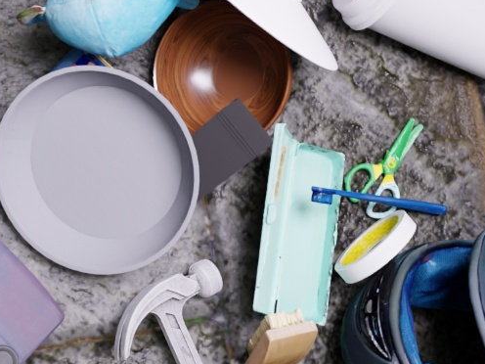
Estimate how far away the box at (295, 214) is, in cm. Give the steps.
Edge pixels: (285, 124), (262, 314)
Physical size parallel to the image plane: about 19.5 cm
Size in the image = sqrt((285 - 262)^2 + (314 - 124)^2) = 191 px
Focal length: about 900 px
Distance from the camera = focal length * physical size / size in the image = 900 * 19.5 / 191 = 91.9 cm
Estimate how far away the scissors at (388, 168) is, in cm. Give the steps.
Edge pixels: (346, 188), (422, 124)
Physical size parallel to the image plane: about 11.1 cm
Size in the image = sqrt((422 - 346)^2 + (188 - 124)^2) = 99 px
Distance from the camera = focal length * physical size / size in the image = 900 * 11.1 / 99 = 100.9 cm
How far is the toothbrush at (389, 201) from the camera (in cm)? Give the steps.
Edge pixels: (312, 194), (446, 211)
Physical size parallel to the image plane: about 14.3 cm
Size in the image = sqrt((446 - 312)^2 + (211 - 194)^2) = 135 px
Distance from the camera = focal length * physical size / size in the image = 900 * 14.3 / 135 = 95.3 cm
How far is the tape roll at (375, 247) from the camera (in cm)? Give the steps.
Edge pixels: (340, 277), (410, 216)
Physical size parallel to the image plane: about 9.6 cm
Size in the image = sqrt((410 - 340)^2 + (277 - 216)^2) = 93 px
Distance from the camera = focal length * physical size / size in the image = 900 * 9.6 / 93 = 92.9 cm
